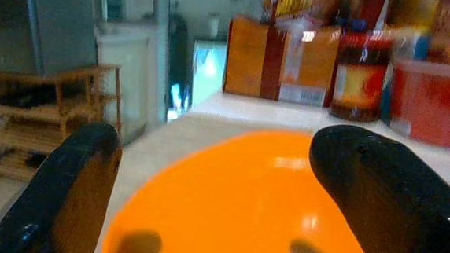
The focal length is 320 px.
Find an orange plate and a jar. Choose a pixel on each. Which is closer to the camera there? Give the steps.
Orange plate: pixel (239, 221), depth ≈ 19.2 cm
Jar: pixel (363, 58), depth ≈ 38.7 cm
Compare the depths: 19.2 < 38.7
Closer to the camera: orange plate
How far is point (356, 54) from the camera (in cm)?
39.0
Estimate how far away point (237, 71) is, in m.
0.509
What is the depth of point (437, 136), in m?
0.328
